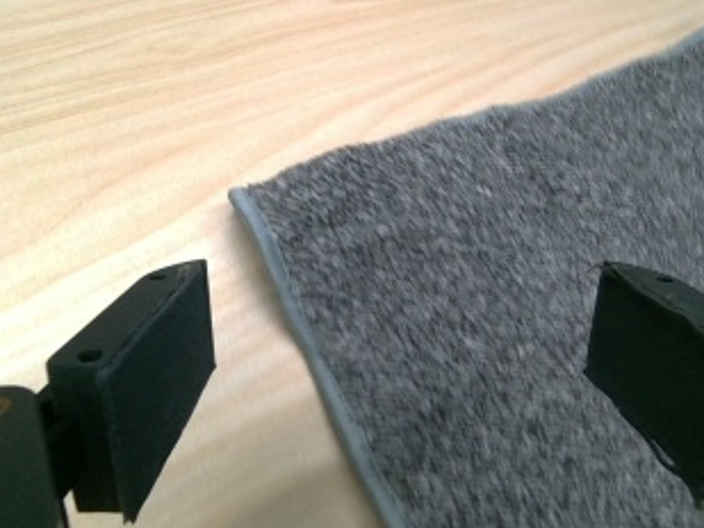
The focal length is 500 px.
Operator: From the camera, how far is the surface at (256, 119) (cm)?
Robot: 18.1 cm.
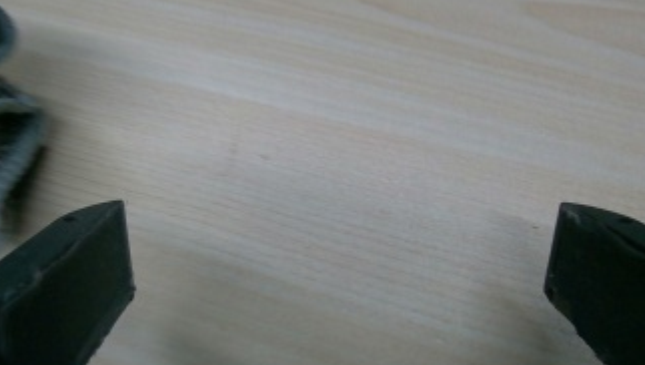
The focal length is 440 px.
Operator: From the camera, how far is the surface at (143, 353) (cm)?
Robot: 10.0 cm.
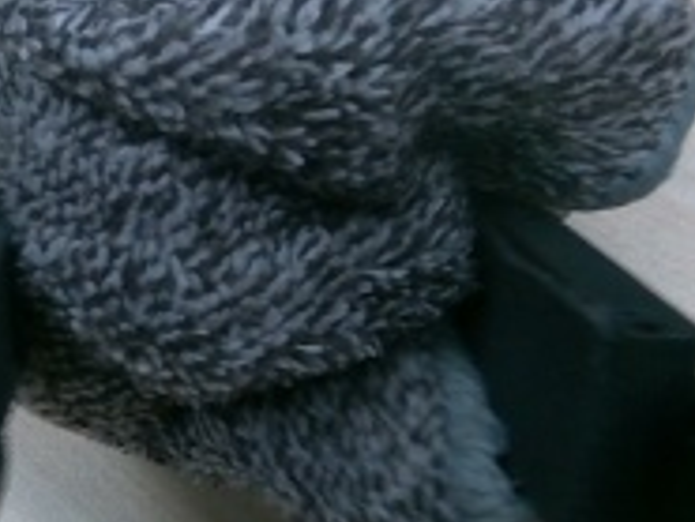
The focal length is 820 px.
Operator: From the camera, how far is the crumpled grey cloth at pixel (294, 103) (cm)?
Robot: 6.9 cm.
